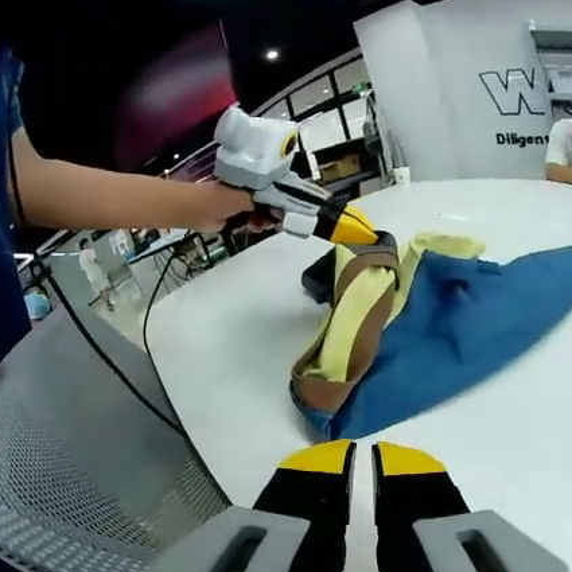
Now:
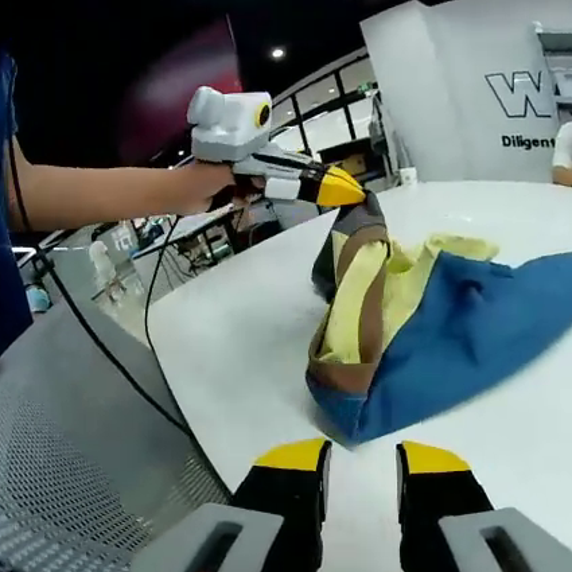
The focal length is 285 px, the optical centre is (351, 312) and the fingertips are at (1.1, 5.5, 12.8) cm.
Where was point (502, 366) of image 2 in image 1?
[490, 361]
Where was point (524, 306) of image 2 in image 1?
[512, 303]
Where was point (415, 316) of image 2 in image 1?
[400, 316]
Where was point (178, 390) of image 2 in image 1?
[173, 394]
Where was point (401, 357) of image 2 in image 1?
[386, 355]
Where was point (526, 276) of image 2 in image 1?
[515, 273]
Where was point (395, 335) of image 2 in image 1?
[381, 337]
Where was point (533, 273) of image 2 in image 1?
[522, 270]
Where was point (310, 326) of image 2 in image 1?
[301, 328]
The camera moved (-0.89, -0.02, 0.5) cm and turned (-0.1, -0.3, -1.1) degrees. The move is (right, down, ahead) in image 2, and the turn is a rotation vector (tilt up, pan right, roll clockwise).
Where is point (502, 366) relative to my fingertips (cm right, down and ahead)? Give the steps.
In image 1: (490, 361)
Lens distortion: too large to triangulate
Depth by eye ~ 19.1 cm
Right of the camera ~ 11.5 cm
Down from the camera ~ 4.1 cm
From the fingertips = (right, down, depth) - fingertips = (11.5, 4.1, 19.1) - (1.1, 5.5, 12.8) = (10.4, -1.4, 6.3) cm
Would the fingertips close on that exact spot? no
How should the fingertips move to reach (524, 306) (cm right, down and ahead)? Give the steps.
In image 1: (512, 303)
Lens distortion: too large to triangulate
Depth by eye ~ 23.4 cm
Right of the camera ~ 16.4 cm
Down from the camera ~ -0.6 cm
From the fingertips = (right, down, depth) - fingertips = (16.4, -0.6, 23.4) - (1.1, 5.5, 12.8) = (15.3, -6.1, 10.6) cm
Would the fingertips close on that exact spot? no
